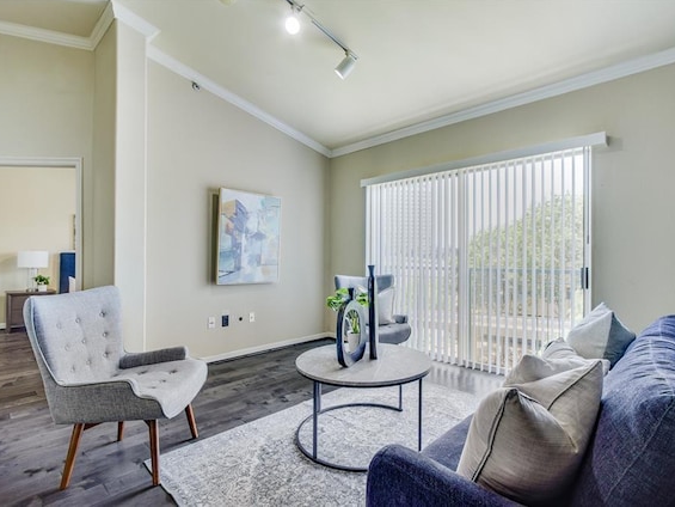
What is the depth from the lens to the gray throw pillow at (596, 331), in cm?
163.4
